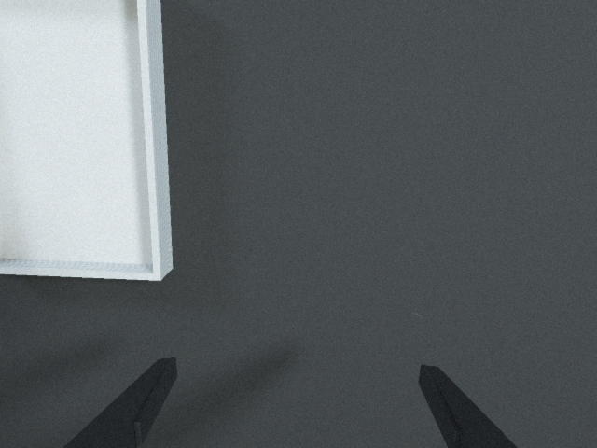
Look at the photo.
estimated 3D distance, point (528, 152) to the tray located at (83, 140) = 16 centimeters
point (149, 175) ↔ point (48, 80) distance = 5 centimeters
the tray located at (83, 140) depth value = 12 centimeters
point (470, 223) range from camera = 13 centimeters
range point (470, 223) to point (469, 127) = 4 centimeters
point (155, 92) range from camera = 11 centimeters
